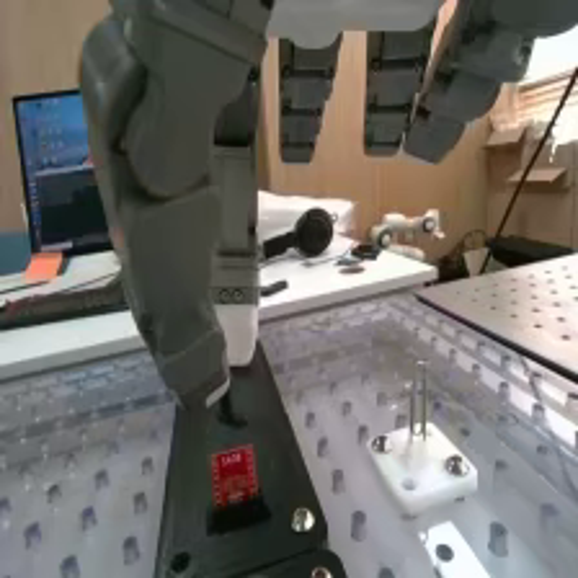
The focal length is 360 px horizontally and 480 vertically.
Verify: width of the small red pcb board at column 233, row 473 > 0.9 centimeters? Format: JSON -> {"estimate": true}
Tell me how far into the scene the small red pcb board at column 233, row 473 sits, measured from the camera. I need it in cm. Format: JSON -> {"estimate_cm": 15.7}
